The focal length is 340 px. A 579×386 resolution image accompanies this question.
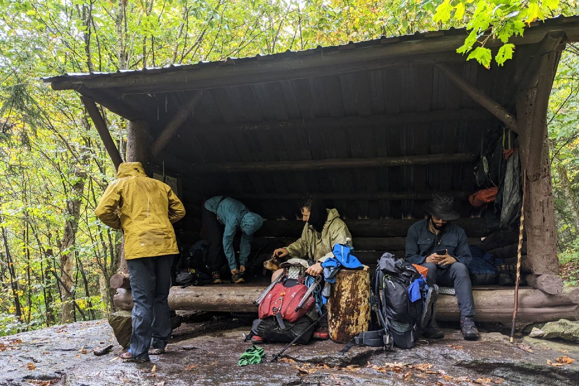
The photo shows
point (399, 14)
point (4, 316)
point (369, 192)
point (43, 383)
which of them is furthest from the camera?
point (4, 316)

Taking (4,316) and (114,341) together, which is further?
(4,316)

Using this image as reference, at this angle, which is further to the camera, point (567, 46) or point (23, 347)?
point (567, 46)

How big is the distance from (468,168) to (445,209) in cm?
177

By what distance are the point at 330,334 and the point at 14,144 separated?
331 inches

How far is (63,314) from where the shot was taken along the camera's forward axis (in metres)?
10.1

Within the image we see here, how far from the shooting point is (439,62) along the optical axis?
151 inches

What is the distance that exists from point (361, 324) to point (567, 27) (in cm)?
364

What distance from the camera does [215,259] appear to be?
5.82 m

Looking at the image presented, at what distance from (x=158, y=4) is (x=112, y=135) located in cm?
403

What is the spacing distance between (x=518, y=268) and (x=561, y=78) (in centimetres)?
632

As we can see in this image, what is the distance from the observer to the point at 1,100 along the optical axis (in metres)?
7.18

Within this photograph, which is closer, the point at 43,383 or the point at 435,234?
the point at 43,383

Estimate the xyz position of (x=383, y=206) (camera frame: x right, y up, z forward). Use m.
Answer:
(1.89, -0.27, 6.82)

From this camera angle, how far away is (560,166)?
9.94m

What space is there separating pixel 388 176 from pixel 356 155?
786mm

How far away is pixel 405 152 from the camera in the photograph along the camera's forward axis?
5.86 meters

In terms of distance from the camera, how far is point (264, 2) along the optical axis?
10391 mm

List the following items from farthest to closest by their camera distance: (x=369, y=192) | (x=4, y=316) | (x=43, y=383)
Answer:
(x=4, y=316), (x=369, y=192), (x=43, y=383)

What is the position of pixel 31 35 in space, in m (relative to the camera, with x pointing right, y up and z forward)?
(-6.30, 3.86, 8.28)

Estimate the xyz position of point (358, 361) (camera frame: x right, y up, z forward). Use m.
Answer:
(0.68, -1.68, 3.38)

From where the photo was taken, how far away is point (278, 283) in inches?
171

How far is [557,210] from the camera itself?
39.8ft
